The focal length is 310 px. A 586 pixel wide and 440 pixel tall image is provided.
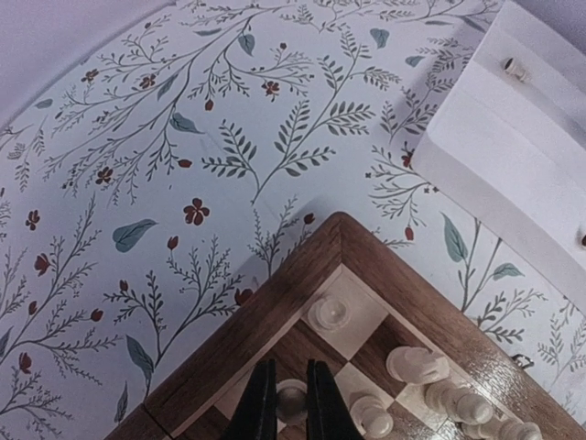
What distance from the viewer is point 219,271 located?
172 mm

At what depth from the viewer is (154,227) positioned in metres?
0.18

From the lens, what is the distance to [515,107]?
0.686 feet

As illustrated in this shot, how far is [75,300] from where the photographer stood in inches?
6.53

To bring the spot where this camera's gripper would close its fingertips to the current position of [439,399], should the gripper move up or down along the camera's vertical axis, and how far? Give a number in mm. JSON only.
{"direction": "down", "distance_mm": 32}

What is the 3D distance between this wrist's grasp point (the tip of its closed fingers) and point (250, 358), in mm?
45

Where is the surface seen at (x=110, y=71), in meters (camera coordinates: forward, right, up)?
(0.236, -0.167, 0.134)

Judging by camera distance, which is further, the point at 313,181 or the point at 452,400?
the point at 313,181

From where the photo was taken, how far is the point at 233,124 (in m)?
0.21

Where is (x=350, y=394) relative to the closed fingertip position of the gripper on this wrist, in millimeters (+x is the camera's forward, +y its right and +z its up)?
(32, 27, -30)

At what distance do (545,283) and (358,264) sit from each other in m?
0.15

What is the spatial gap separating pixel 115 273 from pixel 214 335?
8.3 centimetres

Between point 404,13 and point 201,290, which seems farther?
point 404,13

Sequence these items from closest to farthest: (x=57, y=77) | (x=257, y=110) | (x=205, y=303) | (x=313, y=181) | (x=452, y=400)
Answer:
(x=452, y=400) → (x=205, y=303) → (x=313, y=181) → (x=257, y=110) → (x=57, y=77)

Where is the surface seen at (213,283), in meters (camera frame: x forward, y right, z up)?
(0.170, -0.043, -0.038)

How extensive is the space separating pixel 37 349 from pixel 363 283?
21.7 cm

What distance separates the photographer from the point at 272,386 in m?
0.08

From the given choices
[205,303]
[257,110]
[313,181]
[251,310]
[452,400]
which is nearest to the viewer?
[452,400]

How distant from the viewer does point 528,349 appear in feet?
0.49

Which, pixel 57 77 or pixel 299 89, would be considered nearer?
pixel 299 89

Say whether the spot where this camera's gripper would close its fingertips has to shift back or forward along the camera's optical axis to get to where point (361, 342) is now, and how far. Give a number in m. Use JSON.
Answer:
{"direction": "forward", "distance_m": 0.041}

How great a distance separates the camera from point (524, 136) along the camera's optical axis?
20.2 cm

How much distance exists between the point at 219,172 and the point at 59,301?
141mm

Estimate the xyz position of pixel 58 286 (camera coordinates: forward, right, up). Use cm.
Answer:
(16.9, -15.8, -4.8)

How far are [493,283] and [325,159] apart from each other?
0.14 meters

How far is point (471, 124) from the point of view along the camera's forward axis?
0.670 feet

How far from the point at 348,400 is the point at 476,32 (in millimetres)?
351
